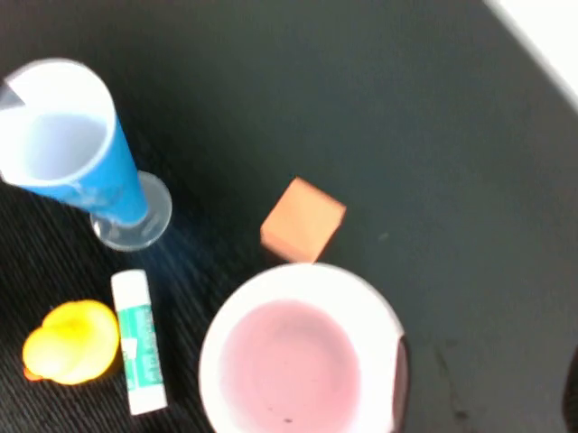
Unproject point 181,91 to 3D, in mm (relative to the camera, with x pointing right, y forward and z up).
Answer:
(-71, 386, 93)

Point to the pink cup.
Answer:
(290, 361)

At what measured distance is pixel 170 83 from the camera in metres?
0.387

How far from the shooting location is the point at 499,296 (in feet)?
1.149

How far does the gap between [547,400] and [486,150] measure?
0.166m

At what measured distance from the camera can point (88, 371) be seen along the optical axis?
326 millimetres

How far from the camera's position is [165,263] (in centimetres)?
35.4

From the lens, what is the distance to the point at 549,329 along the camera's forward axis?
0.346 m

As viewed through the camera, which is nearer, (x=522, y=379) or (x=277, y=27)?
(x=522, y=379)

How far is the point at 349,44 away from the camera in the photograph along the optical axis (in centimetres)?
39.5

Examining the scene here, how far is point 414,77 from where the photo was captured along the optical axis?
393mm

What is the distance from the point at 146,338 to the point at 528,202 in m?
0.264

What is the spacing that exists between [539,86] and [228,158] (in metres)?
0.225

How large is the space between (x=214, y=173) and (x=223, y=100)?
0.055 m

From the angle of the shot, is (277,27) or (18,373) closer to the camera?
(18,373)

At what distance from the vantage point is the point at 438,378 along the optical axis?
34.1 centimetres

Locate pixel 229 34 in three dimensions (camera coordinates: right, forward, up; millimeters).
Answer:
(-38, 398, 137)
